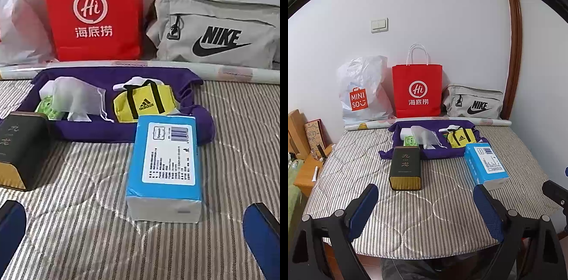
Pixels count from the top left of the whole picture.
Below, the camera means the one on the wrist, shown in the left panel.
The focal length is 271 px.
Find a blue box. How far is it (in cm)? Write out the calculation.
Pixel: (167, 165)
Endpoints: (128, 169), (200, 169)
Span in pixels = 200 - 128 = 72 px
True span ≈ 9.0 cm
Depth = focal length × true span / span in pixels = 271 × 9.0 / 72 = 33.9 cm
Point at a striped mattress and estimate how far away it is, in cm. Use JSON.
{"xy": [130, 250], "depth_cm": 30.9}
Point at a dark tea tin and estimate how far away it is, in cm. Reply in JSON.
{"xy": [14, 152], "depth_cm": 36.0}
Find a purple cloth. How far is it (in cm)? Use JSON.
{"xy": [95, 126], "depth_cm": 44.4}
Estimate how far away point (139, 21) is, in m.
0.627
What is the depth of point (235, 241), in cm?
30.6
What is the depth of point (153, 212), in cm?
32.0
